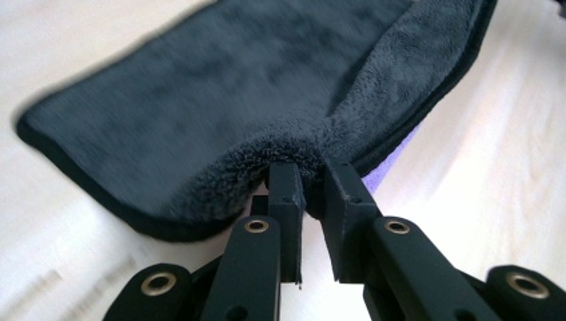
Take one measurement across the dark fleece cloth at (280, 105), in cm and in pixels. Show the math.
True span ~ 27.9 cm
Opposite edges: (44, 152), (466, 70)
Span in pixels = sqrt((466 - 44)**2 + (152 - 70)**2) = 430 px
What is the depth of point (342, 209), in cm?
7.8
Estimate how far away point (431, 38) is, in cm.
19.7
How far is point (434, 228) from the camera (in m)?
0.208
